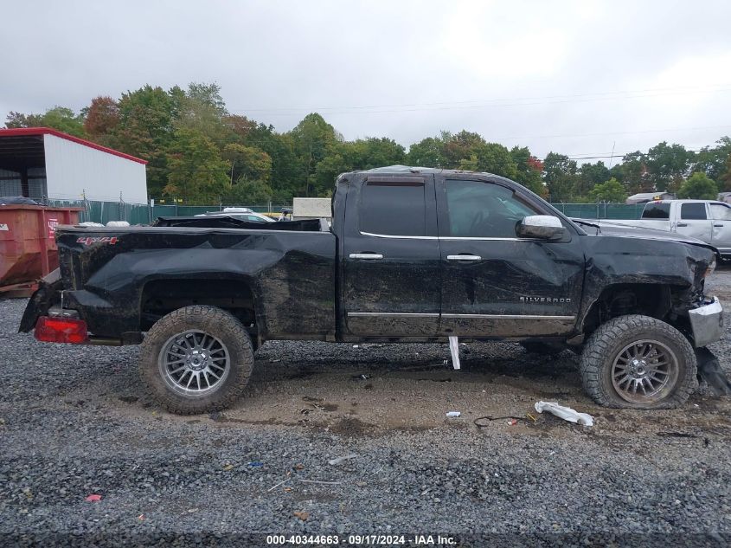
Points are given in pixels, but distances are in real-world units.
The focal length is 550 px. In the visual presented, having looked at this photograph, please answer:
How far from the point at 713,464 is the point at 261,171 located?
2390 inches

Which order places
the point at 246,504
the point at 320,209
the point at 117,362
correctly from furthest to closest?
the point at 320,209 > the point at 117,362 > the point at 246,504

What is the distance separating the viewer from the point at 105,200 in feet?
96.9

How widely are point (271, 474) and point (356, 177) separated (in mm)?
2542

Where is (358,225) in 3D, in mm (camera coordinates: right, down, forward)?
(-59, -410, 4637)

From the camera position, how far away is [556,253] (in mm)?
4613

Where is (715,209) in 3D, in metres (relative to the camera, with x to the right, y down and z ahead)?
(9.45, -1.73, 14.77)

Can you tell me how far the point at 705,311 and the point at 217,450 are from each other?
421 cm

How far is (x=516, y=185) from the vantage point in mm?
4852

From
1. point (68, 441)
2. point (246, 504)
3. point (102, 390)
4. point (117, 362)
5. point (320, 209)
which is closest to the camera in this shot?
point (246, 504)

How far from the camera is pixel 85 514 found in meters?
3.06

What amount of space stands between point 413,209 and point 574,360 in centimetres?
287

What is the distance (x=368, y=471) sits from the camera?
141 inches

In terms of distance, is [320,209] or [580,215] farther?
[580,215]

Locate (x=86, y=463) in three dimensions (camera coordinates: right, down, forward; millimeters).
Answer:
(-1869, 1271, 3676)

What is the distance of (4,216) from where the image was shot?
10.2 metres

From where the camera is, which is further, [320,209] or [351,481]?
[320,209]

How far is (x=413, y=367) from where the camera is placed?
5.84m

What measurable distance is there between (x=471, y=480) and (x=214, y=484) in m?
1.62

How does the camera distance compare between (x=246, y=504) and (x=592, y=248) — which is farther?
(x=592, y=248)

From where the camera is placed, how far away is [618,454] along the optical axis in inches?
151

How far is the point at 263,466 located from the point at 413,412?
56.8 inches

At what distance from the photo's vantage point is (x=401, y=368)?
228 inches
